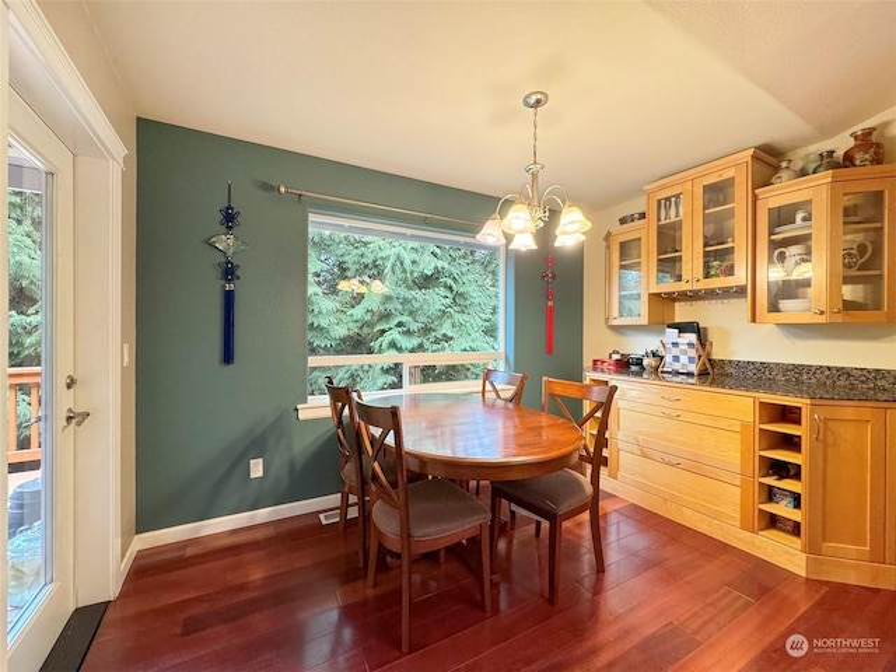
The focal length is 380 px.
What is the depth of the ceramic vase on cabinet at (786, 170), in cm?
235.7
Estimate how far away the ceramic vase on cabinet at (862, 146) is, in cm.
210.4
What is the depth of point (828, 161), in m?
2.19
